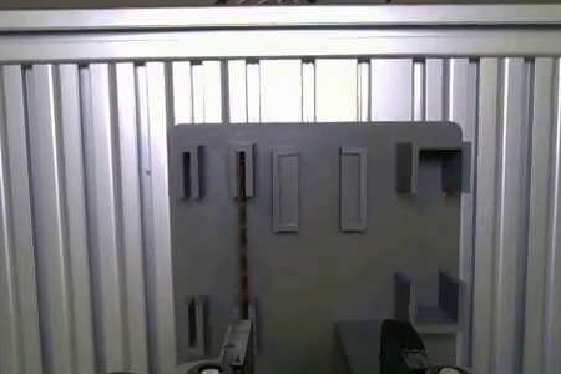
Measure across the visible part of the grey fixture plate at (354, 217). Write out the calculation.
Actual size ≈ 20.4 cm
Edges: (173, 269), (456, 267)
Size in the image = √((456 − 173)² + (269 − 267)²) = 283 px
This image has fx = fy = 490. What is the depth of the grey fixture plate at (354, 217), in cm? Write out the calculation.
Depth = focal length × actual size / size in the image = 490 × 20.4 / 283 = 35.3 cm
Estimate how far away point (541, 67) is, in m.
0.35
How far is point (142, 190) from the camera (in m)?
0.36
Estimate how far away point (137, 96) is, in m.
0.35
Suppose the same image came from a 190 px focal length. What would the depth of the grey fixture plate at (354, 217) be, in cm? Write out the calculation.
Depth = focal length × actual size / size in the image = 190 × 20.4 / 283 = 13.7 cm
